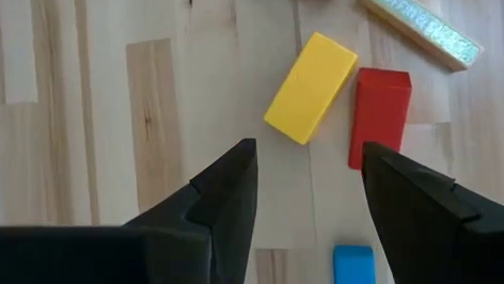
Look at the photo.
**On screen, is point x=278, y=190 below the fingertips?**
yes

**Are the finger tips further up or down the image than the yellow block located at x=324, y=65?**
down

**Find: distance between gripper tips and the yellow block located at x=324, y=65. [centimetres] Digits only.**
9.4

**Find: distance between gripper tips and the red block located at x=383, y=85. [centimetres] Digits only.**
10.4

